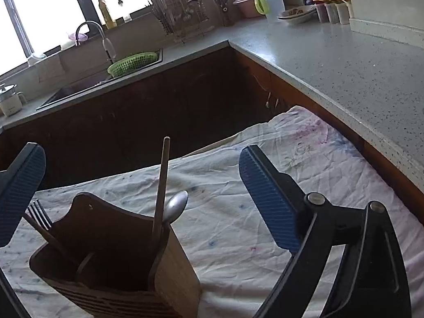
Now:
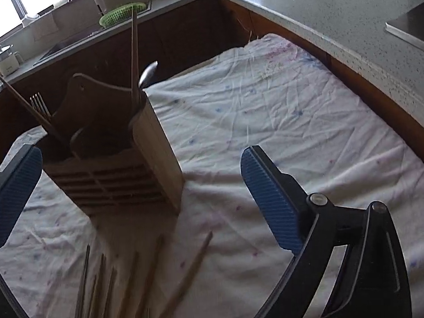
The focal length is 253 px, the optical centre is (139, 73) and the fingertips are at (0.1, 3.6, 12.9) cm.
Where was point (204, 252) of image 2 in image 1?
out of view
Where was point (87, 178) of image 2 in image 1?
[95, 299]
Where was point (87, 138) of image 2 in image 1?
[95, 263]
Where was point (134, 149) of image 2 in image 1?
[154, 294]
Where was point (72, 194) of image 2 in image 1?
[76, 301]
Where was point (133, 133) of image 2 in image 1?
[154, 281]
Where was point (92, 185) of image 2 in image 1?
[100, 303]
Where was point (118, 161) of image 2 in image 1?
[132, 297]
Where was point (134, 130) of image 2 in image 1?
[156, 276]
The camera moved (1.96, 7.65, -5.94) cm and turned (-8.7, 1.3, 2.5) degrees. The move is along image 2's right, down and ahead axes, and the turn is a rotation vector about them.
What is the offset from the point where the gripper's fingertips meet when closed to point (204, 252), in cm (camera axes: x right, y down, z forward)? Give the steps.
In image 1: out of view, so can't triangulate
Depth by eye ~ 19.6 cm
Right of the camera ~ 6.4 cm
Down from the camera ~ 17.6 cm
From the fingertips = (right, down, depth) - fingertips = (6.4, 17.6, 19.6) - (0.1, 3.6, 12.9) = (6.3, 14.0, 6.7) cm
Between the fingers? no
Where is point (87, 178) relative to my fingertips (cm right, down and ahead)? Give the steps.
In image 1: (95, 299)
Lens distortion: too large to triangulate
Depth by eye ~ 25.7 cm
Right of the camera ~ -5.7 cm
Down from the camera ~ 11.5 cm
From the fingertips = (right, down, depth) - fingertips = (-5.7, 11.5, 25.7) - (0.1, 3.6, 12.9) = (-5.8, 7.9, 12.8) cm
Between the fingers? no
